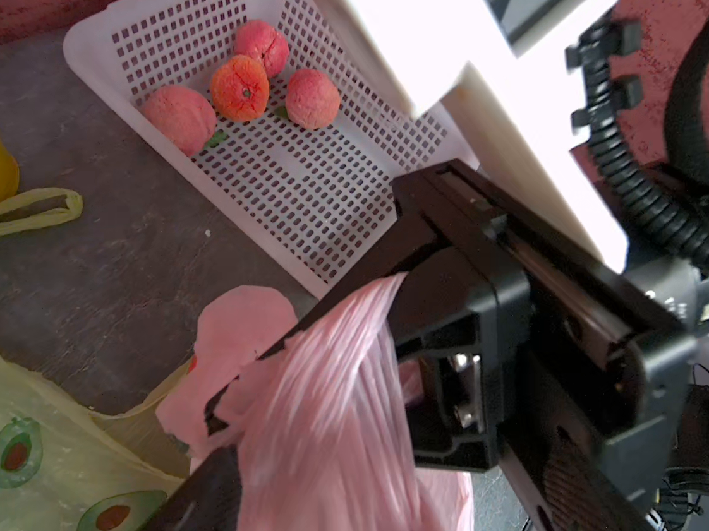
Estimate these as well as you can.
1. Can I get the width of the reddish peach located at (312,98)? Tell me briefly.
Around 6.3 cm, I'd say.
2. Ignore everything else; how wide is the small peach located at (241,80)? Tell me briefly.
It measures about 6.0 cm.
